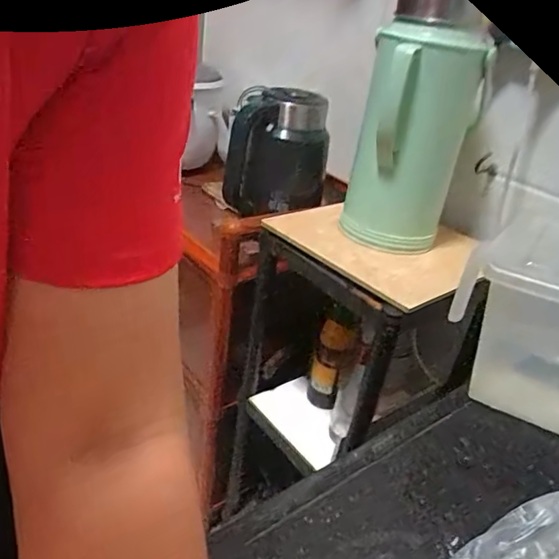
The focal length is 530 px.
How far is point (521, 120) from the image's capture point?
2.660ft

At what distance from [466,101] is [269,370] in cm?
57.1

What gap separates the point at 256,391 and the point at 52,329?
793mm

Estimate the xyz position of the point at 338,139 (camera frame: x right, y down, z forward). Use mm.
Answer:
(117, -281, 1057)

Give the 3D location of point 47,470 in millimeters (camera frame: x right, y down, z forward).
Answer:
(-108, 89, 246)

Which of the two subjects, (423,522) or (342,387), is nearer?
(423,522)

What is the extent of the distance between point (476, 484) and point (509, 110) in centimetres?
63.5

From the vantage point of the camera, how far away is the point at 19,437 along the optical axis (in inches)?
9.99

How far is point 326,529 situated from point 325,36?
37.43 inches

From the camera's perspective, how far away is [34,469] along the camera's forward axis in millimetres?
247

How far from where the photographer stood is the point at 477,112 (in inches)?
29.84

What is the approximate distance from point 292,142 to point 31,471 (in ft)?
2.569

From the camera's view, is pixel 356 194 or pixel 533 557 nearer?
pixel 533 557

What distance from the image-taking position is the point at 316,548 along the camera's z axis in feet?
1.227

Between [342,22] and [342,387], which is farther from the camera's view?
[342,22]

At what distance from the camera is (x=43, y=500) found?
0.242m

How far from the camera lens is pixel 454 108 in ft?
2.350

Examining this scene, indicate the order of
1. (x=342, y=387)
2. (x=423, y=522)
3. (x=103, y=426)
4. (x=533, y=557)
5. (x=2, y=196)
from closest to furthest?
1. (x=2, y=196)
2. (x=103, y=426)
3. (x=533, y=557)
4. (x=423, y=522)
5. (x=342, y=387)

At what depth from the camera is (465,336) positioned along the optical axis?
523 mm

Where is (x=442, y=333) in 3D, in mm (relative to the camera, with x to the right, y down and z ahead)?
(179, 59, 582)

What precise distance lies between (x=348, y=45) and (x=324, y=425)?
28.80 inches

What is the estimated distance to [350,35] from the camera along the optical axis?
3.418 feet

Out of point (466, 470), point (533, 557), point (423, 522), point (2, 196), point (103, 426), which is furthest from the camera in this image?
point (466, 470)
